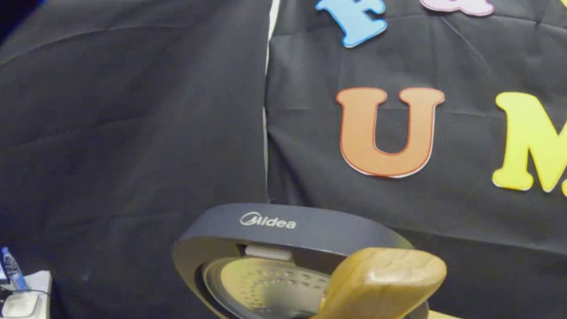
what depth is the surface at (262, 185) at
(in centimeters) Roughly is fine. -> about 83 cm
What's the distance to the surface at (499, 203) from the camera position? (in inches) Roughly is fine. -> about 20 in
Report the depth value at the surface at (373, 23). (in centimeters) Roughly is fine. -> about 69 cm
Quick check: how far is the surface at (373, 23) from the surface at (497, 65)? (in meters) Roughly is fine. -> about 0.39 m
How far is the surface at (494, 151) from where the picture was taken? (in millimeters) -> about 521 mm
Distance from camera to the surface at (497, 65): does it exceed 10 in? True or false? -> true
